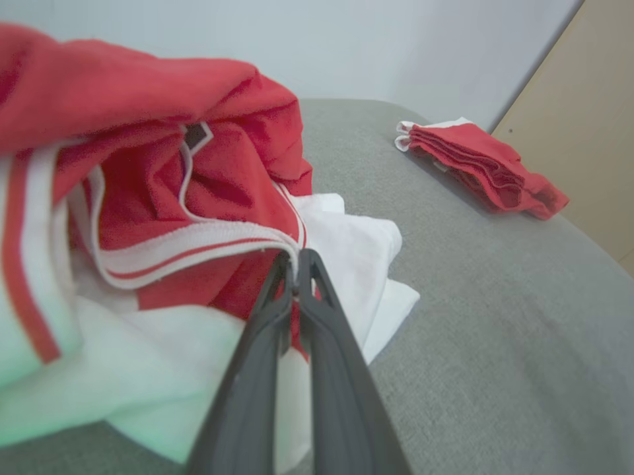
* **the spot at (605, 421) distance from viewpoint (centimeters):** 21.7
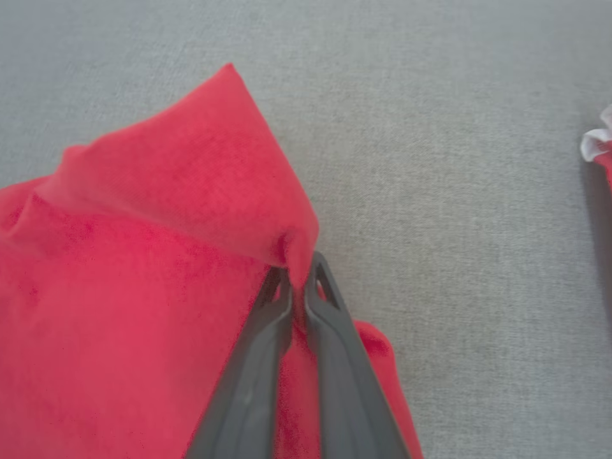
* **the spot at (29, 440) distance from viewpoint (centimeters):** 13.9
